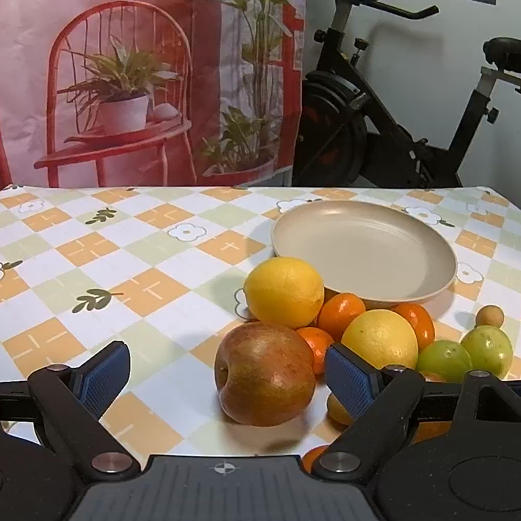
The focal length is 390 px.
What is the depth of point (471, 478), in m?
0.048
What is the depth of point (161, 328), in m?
0.307
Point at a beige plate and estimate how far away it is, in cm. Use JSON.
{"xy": [372, 251], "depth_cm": 39.9}
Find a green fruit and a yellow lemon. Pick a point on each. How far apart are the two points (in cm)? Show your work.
Green fruit: pixel (487, 345), depth ≈ 23.0 cm
Yellow lemon: pixel (283, 289), depth ≈ 28.0 cm
Offset in the image plane ≈ 15.4 cm
Depth offset = 28.0 - 23.0 = 5.0 cm
Total distance = √(offset in the image plane² + depth offset²) = √(15.4² + 5.0²) = 16.2 cm
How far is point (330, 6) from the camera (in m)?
1.216
